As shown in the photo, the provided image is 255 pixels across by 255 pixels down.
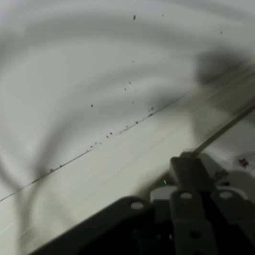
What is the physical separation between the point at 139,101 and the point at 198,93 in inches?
1.41

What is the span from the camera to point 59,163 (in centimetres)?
20.5

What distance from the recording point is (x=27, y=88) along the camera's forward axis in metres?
0.182

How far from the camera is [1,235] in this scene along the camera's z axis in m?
0.192

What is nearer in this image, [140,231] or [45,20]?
[140,231]

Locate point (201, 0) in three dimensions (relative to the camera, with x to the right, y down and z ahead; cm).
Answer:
(3.9, -6.7, 19.0)

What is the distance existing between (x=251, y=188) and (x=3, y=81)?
0.436 feet

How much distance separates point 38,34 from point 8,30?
0.047 feet

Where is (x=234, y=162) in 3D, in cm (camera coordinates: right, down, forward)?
(5.4, 1.8, 17.9)

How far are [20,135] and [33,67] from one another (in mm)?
38

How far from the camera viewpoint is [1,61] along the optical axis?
173 millimetres

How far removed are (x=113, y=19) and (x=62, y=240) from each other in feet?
0.390

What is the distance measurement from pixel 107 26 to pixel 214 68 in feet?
0.228

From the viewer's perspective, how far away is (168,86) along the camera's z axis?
0.672ft

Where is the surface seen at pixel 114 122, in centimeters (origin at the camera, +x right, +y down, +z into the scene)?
(-0.8, -0.3, 20.4)

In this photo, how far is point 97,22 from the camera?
0.587ft

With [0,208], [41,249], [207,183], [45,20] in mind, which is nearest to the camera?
[41,249]

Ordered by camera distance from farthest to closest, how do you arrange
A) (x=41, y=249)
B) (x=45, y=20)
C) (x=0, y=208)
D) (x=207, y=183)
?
(x=0, y=208) > (x=45, y=20) > (x=207, y=183) > (x=41, y=249)

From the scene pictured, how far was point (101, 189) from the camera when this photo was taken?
19.2 cm

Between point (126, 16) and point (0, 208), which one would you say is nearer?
point (126, 16)

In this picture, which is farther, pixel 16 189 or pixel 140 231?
pixel 16 189

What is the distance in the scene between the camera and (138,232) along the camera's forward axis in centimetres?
11.5

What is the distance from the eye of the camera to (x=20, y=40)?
6.77 inches
